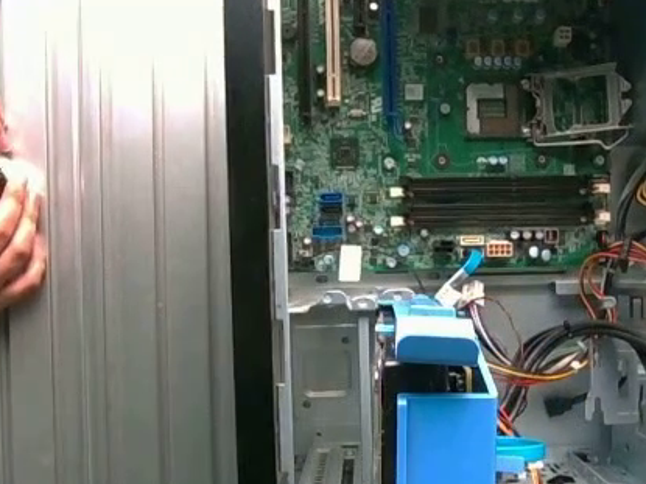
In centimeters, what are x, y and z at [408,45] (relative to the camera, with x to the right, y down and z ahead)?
(6.4, -14.4, 46.0)

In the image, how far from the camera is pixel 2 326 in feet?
1.614

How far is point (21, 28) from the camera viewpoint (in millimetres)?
502

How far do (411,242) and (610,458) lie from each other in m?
0.225

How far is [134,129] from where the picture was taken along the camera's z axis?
0.491 meters

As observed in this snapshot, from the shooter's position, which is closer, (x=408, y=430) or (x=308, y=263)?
(x=408, y=430)

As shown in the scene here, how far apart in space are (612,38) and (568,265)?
17.0 centimetres

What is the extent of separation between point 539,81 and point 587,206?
0.099m

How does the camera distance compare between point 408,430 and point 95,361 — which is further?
point 95,361

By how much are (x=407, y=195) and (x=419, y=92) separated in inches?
3.07

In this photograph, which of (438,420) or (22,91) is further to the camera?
(22,91)

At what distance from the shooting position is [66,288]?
488 mm

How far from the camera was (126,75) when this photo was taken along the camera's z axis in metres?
0.494

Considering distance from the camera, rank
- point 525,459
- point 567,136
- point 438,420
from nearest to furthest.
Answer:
point 438,420 < point 525,459 < point 567,136

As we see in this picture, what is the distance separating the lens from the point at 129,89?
49.3 centimetres

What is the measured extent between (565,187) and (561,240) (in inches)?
1.54

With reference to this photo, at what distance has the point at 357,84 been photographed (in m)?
0.461

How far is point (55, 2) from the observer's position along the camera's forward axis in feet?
1.646

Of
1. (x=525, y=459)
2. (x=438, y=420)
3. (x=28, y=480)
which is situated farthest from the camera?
(x=28, y=480)

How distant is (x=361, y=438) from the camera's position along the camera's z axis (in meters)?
0.449

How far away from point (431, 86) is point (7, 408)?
406mm

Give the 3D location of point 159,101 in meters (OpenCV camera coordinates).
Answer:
(-0.123, -0.106, 0.491)

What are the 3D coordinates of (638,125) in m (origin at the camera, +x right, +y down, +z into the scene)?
(0.220, -0.082, 0.413)
